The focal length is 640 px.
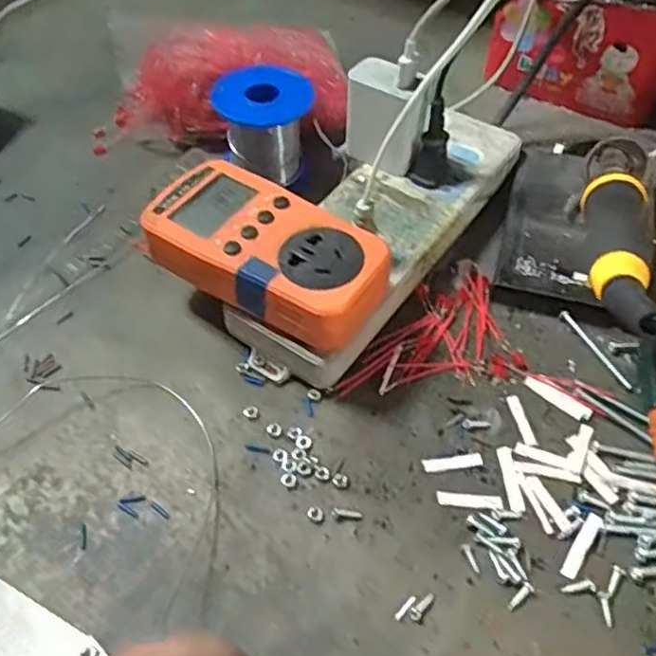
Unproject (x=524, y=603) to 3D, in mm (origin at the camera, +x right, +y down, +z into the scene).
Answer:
(85, 119, 284)

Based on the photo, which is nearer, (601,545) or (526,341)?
(601,545)

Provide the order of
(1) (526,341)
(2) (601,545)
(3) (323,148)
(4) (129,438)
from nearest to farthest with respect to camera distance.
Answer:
(2) (601,545)
(4) (129,438)
(1) (526,341)
(3) (323,148)

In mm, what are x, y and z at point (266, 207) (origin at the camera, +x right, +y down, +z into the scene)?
(-32, -64, 338)

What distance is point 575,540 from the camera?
0.299 meters

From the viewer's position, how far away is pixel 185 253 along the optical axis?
0.328 m

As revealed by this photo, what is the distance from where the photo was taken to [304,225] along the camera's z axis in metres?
0.332

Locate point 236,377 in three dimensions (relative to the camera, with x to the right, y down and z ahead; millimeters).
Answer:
(-50, 27, 355)

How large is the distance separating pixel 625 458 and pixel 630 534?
39 millimetres

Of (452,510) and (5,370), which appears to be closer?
(452,510)

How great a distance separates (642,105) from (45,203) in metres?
0.431

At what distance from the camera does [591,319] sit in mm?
377

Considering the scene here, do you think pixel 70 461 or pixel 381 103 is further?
pixel 381 103

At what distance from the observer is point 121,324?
0.379 meters

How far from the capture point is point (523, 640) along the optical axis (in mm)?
276

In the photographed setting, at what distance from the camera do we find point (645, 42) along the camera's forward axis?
437 mm

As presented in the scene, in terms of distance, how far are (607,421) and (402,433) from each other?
105 millimetres

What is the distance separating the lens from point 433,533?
303mm

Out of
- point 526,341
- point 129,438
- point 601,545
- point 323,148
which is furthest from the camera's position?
point 323,148

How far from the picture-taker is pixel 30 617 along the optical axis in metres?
0.260

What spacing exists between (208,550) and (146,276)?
17.4cm

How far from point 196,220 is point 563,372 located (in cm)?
21.5

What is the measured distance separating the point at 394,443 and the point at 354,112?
20.4 cm
